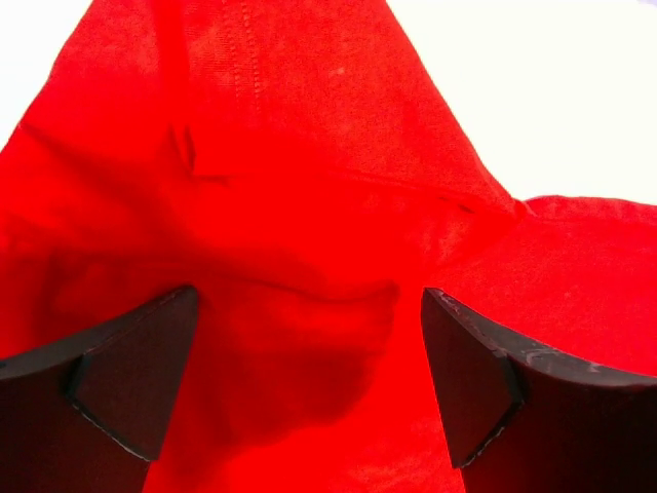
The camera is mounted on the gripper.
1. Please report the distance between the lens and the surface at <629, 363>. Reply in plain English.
Around 220 millimetres.
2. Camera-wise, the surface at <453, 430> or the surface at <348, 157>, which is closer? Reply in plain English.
The surface at <453, 430> sits closer.
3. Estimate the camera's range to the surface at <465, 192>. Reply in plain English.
Approximately 163 millimetres.
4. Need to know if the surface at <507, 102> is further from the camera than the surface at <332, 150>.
yes
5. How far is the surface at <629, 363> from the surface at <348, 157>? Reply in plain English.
I get 201 millimetres.
